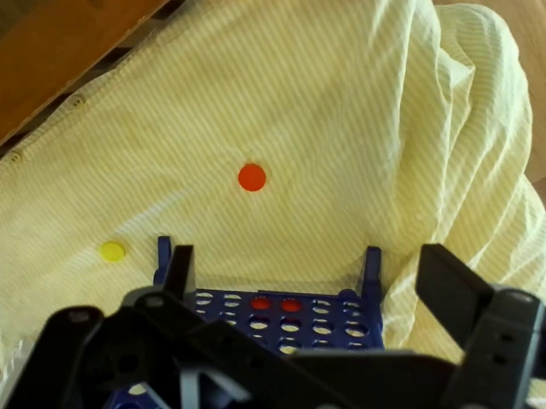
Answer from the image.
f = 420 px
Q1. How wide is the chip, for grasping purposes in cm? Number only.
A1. 3.3

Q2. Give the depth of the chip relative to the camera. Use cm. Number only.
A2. 48.8

